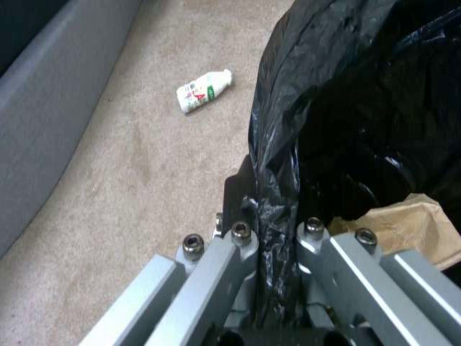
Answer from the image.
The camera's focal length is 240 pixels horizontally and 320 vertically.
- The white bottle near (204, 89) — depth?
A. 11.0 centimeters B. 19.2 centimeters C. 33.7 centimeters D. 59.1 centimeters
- D
